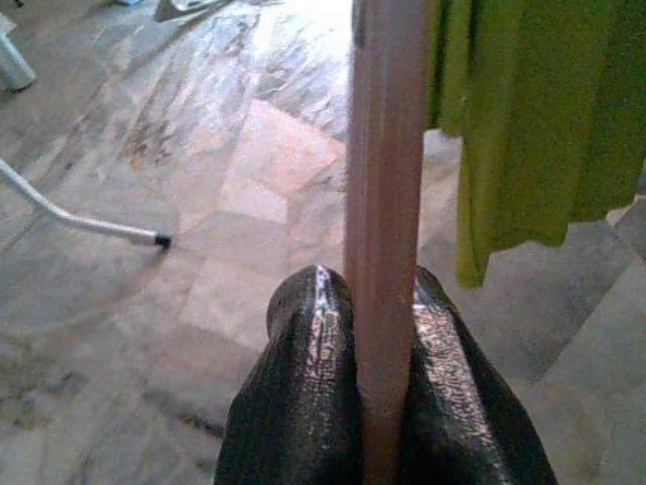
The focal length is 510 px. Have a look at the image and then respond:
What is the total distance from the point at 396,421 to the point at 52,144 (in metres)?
1.46

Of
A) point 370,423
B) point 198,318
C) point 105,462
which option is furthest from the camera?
point 198,318

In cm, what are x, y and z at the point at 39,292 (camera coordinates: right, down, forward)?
(-56.7, 10.0, 101.0)

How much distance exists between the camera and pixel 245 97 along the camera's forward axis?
1349 mm

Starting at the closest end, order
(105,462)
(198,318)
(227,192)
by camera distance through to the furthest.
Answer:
(105,462)
(198,318)
(227,192)

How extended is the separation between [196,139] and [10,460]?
2.551 feet

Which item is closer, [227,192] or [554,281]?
[554,281]

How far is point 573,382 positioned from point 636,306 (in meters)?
0.19

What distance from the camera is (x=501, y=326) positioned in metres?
0.88

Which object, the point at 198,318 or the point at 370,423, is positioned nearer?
the point at 370,423

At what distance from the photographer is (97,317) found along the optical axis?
0.96 m

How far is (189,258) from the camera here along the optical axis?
1.03 metres

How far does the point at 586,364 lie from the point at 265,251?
1.967ft

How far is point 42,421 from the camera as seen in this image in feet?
2.78

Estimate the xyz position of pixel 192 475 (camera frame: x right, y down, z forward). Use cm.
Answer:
(-20.0, 35.6, 77.3)

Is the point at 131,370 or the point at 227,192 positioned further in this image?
the point at 227,192

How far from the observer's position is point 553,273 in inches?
36.56

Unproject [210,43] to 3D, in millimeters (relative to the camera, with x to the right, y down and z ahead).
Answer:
(-339, -595, 1535)

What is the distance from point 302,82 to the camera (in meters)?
1.36

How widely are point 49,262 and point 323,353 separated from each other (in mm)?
1146

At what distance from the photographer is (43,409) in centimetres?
85.9

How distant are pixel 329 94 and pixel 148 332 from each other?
752 mm

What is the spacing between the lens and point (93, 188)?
1187mm
